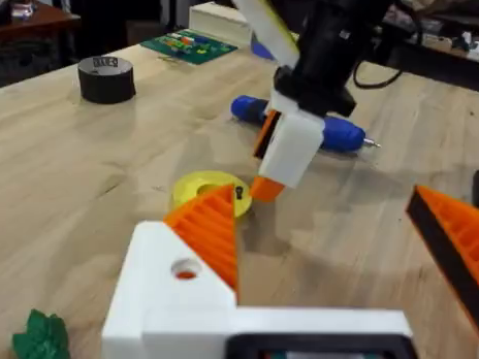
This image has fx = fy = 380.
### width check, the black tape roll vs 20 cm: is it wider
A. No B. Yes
A

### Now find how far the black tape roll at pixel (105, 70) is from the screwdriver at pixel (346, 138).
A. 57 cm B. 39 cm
B

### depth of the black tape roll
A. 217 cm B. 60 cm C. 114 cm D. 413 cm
B

